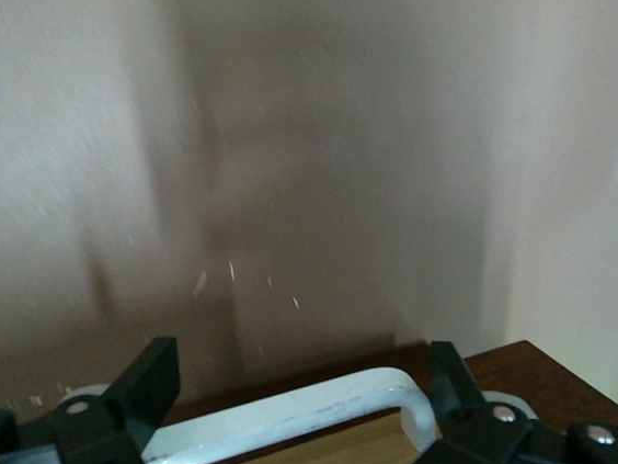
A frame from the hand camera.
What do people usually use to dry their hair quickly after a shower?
A hair dryer
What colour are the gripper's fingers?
Black
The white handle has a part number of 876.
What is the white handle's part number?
The white handle's part number is 876.
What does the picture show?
A white handle-like bar lies between two black gripper fingers, with a scuffed, shiny greyish-brown surface behind it and a dark brown surface below.
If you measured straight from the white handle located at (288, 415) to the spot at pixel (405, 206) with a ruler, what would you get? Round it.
Roughly 19 cm
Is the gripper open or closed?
Open
